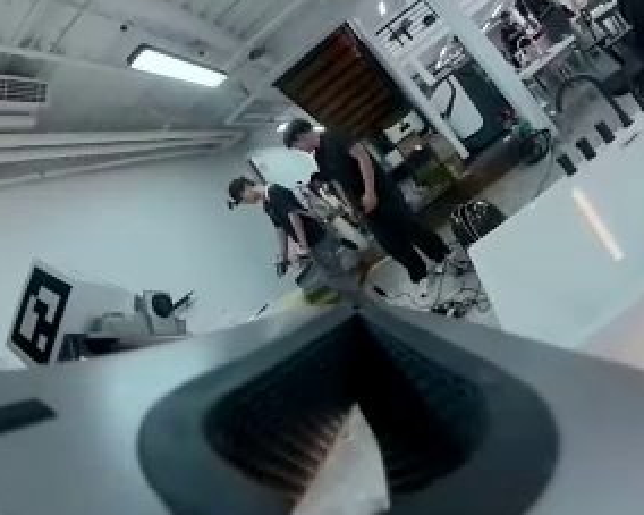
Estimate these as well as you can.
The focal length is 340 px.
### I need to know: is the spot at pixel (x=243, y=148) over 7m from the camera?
nope

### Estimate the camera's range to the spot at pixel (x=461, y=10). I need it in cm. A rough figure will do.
about 282cm

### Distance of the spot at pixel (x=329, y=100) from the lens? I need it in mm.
about 4565mm

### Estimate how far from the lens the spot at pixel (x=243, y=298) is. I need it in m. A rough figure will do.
about 3.71m

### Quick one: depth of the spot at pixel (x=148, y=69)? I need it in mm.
about 1982mm

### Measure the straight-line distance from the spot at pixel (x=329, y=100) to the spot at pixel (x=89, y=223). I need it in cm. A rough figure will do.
about 347cm

